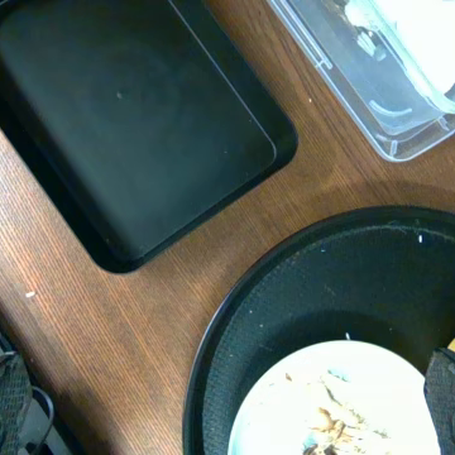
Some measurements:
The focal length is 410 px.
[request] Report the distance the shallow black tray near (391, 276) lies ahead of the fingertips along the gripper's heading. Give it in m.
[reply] 0.239 m
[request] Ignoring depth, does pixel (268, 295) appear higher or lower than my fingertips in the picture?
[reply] higher
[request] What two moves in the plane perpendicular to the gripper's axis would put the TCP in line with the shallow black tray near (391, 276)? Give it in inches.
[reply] 5.6 in to the right and 5.0 in down
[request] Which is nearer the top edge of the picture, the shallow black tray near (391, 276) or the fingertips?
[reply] the shallow black tray near (391, 276)
